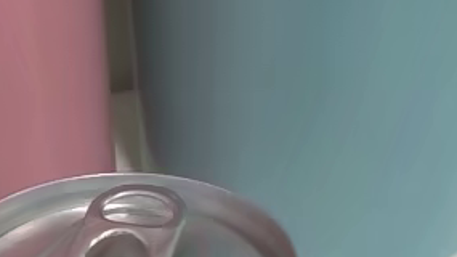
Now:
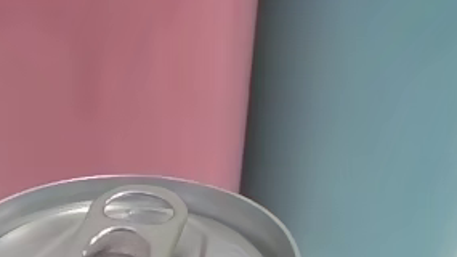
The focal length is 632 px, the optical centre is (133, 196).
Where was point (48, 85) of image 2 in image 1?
out of view
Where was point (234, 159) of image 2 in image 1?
[65, 66]
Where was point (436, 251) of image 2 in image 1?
[454, 213]
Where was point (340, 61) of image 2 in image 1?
out of view
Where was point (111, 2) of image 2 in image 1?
out of view
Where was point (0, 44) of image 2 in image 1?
out of view
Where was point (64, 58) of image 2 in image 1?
out of view
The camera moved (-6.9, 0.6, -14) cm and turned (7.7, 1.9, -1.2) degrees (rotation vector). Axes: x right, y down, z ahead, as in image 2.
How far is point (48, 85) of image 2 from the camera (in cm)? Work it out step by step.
In image 1: out of view, so can't triangulate
Depth ≈ 23.0 cm
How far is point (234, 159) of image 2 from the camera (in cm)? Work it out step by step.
In image 1: (65, 66)
Lens distortion: small
With the camera's turn undone = (65, 66) rotated by (-7.7, -1.9, 1.2) degrees = (47, 151)
Parallax in x = 47 - 234 = -187 px
Pixels from centre = 47 - 133 = -86 px
Depth = (focal length × move right - pixels from centre × move ahead) / parallax = (632 × (-6.9) - (-86) × (-14)) / (-187) = (-4360.8 - 1204) / (-187) = -5564.8 / (-187) = 29.8 cm
